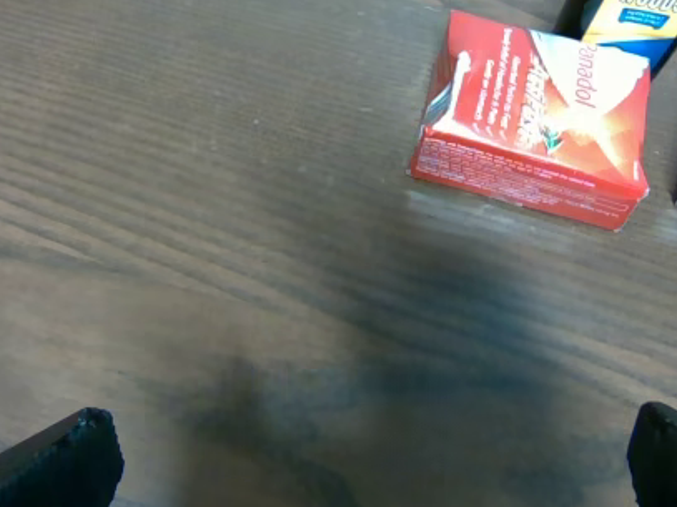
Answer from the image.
Q1. Identify the one closer to the camera: the spot at pixel (62, 190) or the spot at pixel (403, 45).
A1. spot at pixel (62, 190)

Q2. Tell me the distance from the viewpoint to the spot at pixel (516, 59). Report lengths in inches. Number only.
A2. 8.2

Q3. what is distance between the spot at pixel (589, 221) and the spot at pixel (385, 341)
Report lengths in inches. Number only.
A3. 3.8

Q4. Estimate the camera's range to the spot at pixel (631, 308). Report lengths in inches. Number only.
A4. 7.8

Q5. From the viewpoint of this shot, is the spot at pixel (385, 341) under 10in away?
A5. yes

